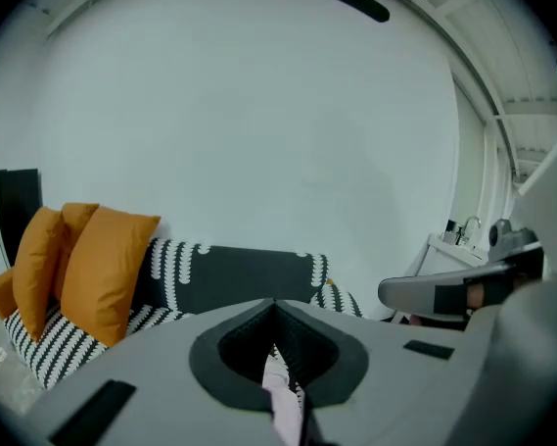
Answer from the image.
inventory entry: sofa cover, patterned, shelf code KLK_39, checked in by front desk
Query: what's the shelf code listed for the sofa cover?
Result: KLK_39
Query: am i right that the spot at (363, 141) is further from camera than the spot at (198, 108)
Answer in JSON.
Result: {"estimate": true}
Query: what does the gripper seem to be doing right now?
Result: no clear task, just facing a couch
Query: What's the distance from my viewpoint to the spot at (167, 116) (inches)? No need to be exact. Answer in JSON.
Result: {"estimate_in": 16}
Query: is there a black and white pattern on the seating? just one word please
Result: yes
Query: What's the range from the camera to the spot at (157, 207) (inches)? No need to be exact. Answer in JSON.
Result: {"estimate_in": 20}
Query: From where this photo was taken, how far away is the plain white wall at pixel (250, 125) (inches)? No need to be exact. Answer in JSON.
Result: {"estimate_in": 19}
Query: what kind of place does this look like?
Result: it looks like an indoor living space with a patterned couch against a plain wall.
